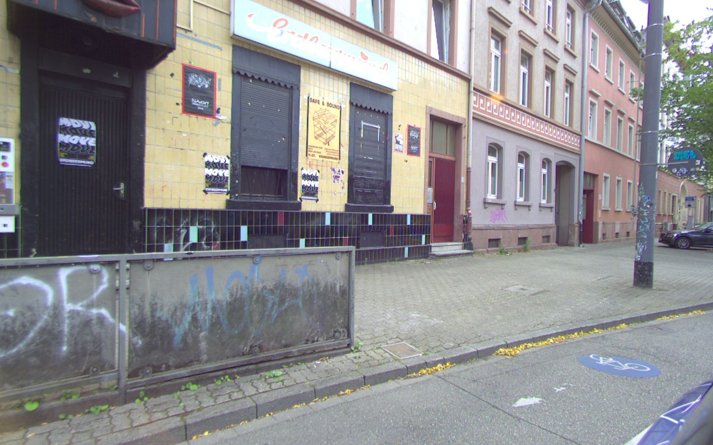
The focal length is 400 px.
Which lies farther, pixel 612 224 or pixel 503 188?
pixel 612 224

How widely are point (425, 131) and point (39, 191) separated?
8.16 meters

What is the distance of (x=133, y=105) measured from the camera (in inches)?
226

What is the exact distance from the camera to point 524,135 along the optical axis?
47.7 feet

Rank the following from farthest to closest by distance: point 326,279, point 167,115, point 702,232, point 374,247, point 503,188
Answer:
1. point 702,232
2. point 503,188
3. point 374,247
4. point 326,279
5. point 167,115

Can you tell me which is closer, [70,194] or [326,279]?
[70,194]

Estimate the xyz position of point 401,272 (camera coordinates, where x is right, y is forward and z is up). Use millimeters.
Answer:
(912, 8193, -987)

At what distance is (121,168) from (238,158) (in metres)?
1.78

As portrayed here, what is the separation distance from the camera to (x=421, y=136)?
1030 cm

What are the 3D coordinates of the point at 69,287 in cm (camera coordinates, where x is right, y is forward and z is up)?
(-351, 487, -77)

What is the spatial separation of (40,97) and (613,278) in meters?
11.0

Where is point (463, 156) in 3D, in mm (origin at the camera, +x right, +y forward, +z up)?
(3142, 11778, 1864)

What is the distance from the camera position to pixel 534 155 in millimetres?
15097

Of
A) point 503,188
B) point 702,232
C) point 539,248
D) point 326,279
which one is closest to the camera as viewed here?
point 326,279

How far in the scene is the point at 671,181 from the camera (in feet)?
110

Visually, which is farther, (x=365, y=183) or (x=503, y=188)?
(x=503, y=188)

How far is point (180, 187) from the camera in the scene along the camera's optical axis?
6.22 metres

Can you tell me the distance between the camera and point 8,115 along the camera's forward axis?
476cm

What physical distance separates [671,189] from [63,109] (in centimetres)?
4144

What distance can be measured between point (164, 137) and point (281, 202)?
226 cm

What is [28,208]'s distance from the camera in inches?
194

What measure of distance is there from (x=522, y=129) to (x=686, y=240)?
13291mm

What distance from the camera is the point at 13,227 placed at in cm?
467
